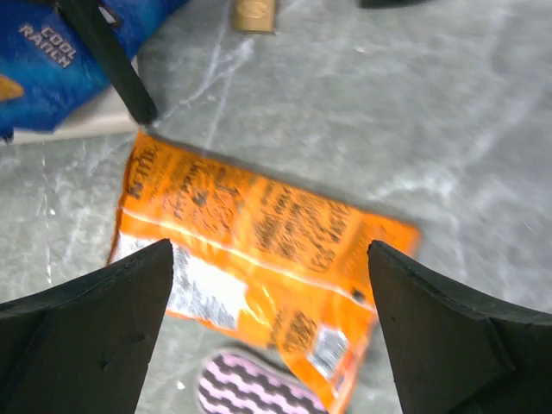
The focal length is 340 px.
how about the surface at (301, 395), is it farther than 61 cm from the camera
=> no
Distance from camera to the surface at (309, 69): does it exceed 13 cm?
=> yes
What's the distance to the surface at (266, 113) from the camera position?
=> 31.3 cm
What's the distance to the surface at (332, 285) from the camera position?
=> 29.7 cm
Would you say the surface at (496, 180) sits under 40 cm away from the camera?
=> yes
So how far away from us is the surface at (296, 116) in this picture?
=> 30.8 cm
